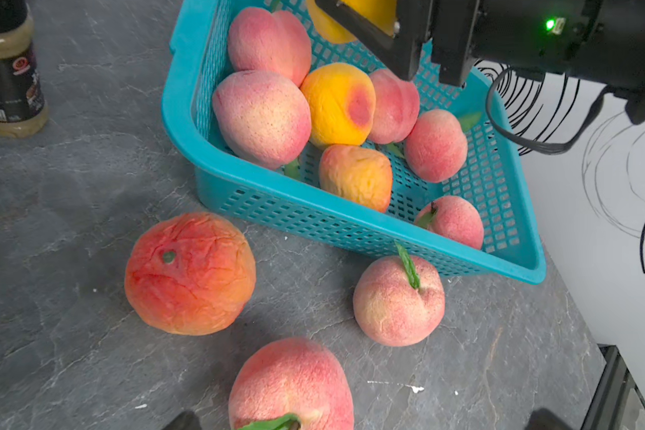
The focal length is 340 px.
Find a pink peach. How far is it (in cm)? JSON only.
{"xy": [261, 109], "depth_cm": 25.2}
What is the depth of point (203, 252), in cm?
19.2
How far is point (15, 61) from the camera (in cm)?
17.6
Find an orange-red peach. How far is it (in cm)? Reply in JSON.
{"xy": [292, 376], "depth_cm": 19.7}
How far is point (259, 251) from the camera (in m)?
0.287
